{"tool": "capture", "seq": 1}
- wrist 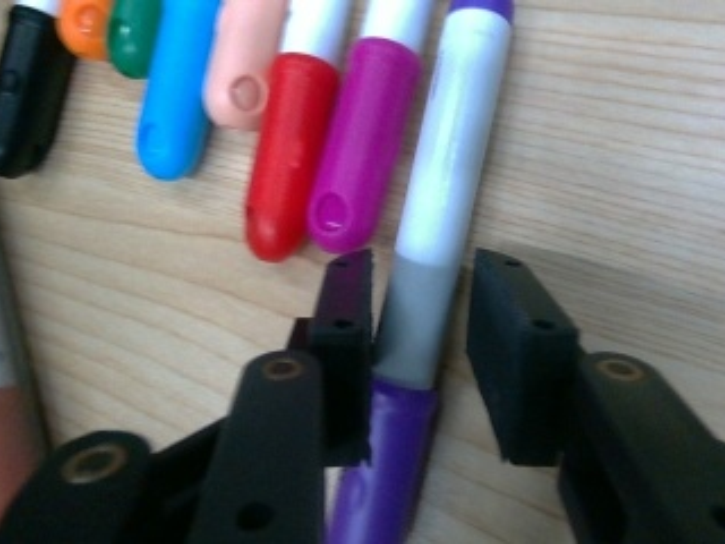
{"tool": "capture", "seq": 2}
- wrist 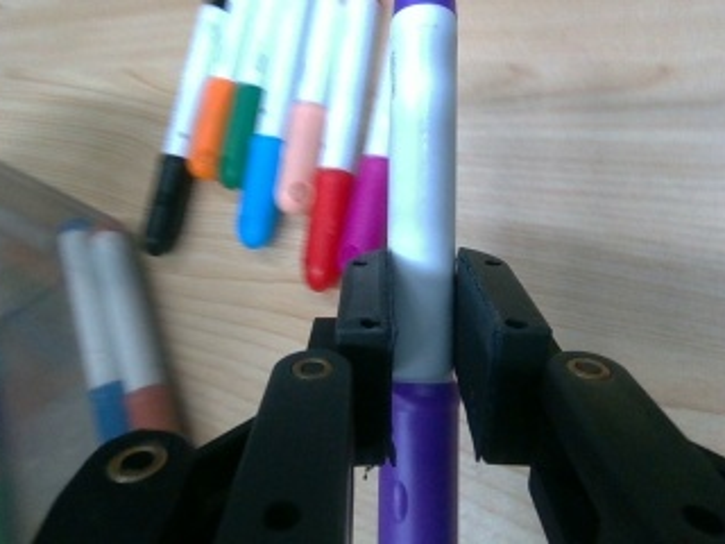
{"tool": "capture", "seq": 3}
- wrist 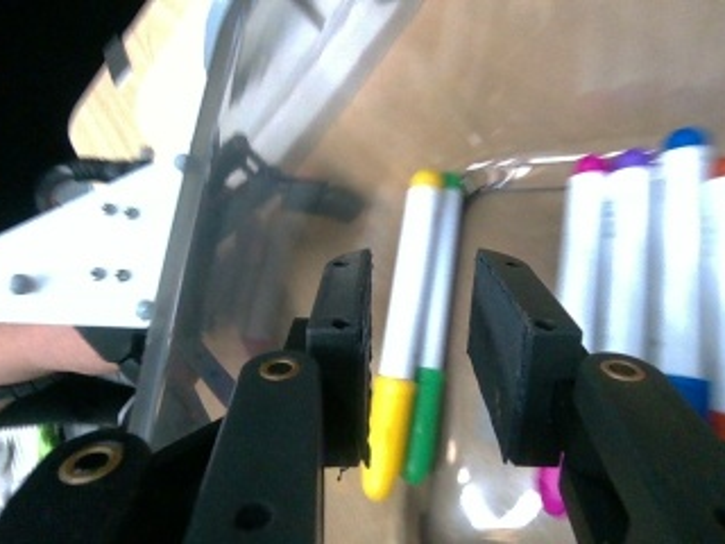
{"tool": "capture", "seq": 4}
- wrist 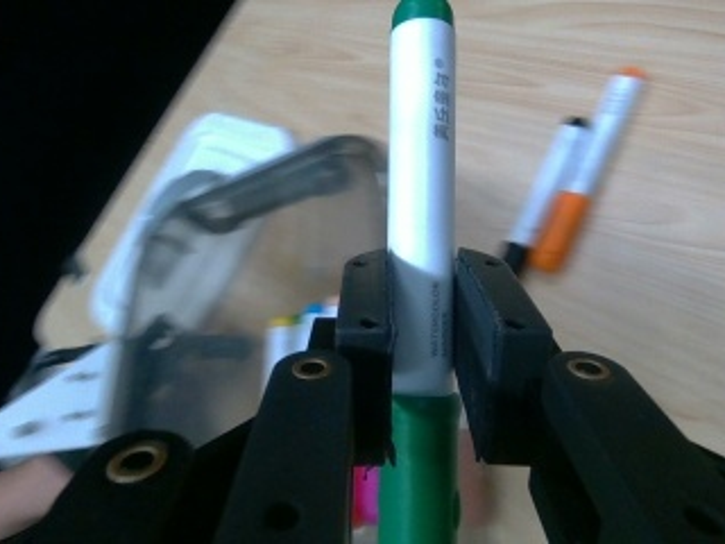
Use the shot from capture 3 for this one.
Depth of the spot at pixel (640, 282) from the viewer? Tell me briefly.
Maybe 6.8 inches.
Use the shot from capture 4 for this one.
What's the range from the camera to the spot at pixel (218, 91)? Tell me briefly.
21.1 inches, roughly.
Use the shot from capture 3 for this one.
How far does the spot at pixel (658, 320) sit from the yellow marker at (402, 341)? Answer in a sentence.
That's roughly 3.6 inches.
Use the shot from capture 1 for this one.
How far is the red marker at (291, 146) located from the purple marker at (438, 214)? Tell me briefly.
Around 1.4 inches.
